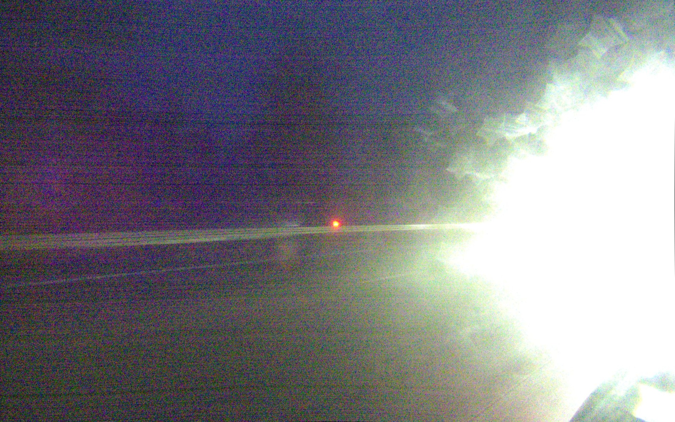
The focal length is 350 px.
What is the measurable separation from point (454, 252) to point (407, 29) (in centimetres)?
1185

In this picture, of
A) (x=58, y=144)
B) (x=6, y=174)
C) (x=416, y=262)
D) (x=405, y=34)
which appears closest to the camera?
(x=405, y=34)

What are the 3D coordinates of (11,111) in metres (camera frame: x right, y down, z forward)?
(-11.48, -3.28, 12.46)

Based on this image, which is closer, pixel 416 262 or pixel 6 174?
pixel 416 262

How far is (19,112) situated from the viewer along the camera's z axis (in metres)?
12.6

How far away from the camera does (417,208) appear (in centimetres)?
6012

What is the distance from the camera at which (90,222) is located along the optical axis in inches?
407

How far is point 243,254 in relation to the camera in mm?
11205

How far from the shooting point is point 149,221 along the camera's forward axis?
11.3 m

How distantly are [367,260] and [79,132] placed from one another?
42.4 ft

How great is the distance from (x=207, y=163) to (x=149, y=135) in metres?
57.2

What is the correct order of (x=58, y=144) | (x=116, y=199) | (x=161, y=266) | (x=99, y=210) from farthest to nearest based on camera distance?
1. (x=116, y=199)
2. (x=58, y=144)
3. (x=99, y=210)
4. (x=161, y=266)

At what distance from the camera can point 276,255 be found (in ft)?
35.5

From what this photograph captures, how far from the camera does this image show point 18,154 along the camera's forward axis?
12707mm

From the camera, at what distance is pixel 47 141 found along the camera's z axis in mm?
13405

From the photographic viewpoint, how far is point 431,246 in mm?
14017

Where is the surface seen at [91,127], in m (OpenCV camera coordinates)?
(-9.32, -2.96, 13.44)

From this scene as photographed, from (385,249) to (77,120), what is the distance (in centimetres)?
1414

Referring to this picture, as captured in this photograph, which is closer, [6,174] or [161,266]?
[161,266]

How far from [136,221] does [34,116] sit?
253 inches

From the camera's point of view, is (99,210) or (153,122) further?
(153,122)

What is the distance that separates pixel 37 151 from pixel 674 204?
18.1 metres

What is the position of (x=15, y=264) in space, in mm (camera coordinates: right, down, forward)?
(-8197, 1445, 9028)
